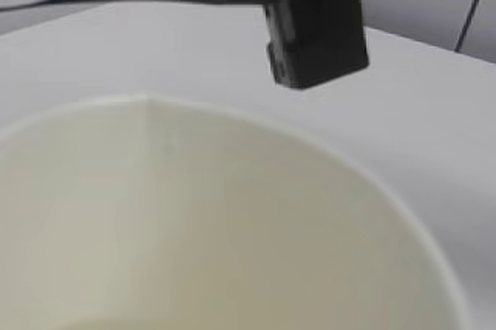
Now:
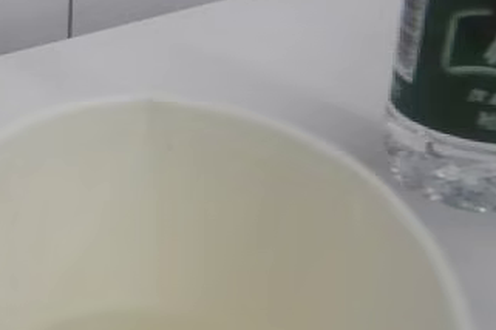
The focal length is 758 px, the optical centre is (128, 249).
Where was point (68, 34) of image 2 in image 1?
out of view
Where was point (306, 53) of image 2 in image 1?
[88, 82]
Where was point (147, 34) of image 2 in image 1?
out of view
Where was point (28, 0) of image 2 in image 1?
out of view
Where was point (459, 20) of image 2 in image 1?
moved
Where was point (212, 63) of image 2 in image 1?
out of view
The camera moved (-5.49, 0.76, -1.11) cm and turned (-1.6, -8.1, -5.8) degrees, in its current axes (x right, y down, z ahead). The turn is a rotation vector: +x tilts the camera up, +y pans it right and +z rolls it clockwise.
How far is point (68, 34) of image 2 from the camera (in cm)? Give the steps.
Match in image 1: out of view, so can't triangulate
Estimated depth ≈ 43.2 cm
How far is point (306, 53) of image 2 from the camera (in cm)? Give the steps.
Match in image 1: (88, 82)
Lens distortion: small
Without the rotation = (88, 82) rotated by (1.6, 8.1, 5.8) degrees = (214, 61)
Shift in x = 214 - 306 = -92 px
Pixels from centre = 214 - 128 = 86 px
Depth = (focal length · move right - pixels from centre · move ahead) / shift = (758 · (-5.49) - 86 · (-1.11)) / (-92) = (-4161.42 - (-95.46)) / (-92) = -4065.96 / (-92) = 44.2 cm
